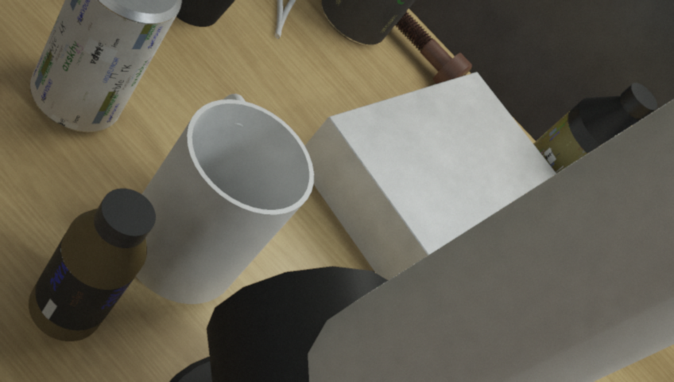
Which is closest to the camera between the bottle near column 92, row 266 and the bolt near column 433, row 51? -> the bottle
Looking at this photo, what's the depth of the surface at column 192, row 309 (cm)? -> 59.8 centimetres
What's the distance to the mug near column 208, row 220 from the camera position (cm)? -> 53.1 centimetres
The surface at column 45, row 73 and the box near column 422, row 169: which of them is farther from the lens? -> the box near column 422, row 169
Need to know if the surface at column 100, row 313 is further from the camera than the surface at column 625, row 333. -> yes
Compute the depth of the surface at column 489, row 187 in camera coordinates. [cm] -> 75.1 centimetres
